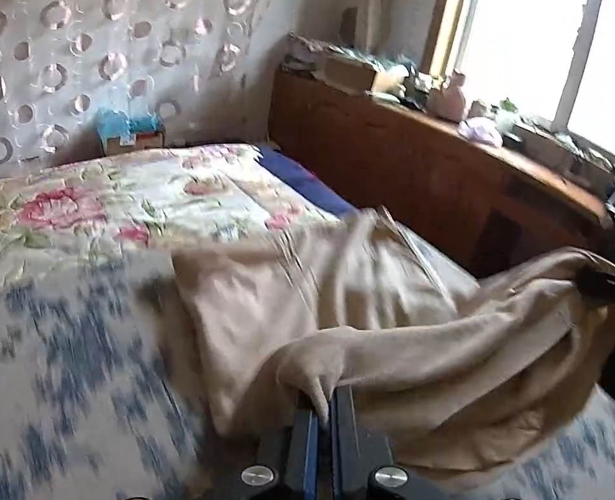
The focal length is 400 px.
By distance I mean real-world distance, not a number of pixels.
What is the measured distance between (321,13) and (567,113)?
4.889ft

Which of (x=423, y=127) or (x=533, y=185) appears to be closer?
(x=533, y=185)

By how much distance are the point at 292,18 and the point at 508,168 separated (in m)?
1.520

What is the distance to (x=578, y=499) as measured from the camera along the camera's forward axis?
0.196 metres

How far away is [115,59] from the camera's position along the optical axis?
63.07 inches

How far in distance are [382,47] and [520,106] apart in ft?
2.701

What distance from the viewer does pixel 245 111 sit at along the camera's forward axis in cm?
214.5

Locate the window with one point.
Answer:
(591, 20)

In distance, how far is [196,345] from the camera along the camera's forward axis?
0.275 m

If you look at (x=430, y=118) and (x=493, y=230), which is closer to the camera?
(x=493, y=230)

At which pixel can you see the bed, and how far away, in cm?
[14, 386], 20.6 cm

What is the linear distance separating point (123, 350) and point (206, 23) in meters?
1.977

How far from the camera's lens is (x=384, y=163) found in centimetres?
168.7

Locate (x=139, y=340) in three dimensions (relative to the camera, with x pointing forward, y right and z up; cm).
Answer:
(26.8, -12.4, -6.3)

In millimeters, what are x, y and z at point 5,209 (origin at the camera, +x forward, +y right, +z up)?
(900, -871, 150)

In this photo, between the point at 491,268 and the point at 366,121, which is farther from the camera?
the point at 366,121

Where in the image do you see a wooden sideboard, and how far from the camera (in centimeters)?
[431,168], 151.2 centimeters

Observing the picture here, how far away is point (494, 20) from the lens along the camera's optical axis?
5.258 feet

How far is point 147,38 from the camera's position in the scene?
1632mm

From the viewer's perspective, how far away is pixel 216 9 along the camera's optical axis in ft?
5.672
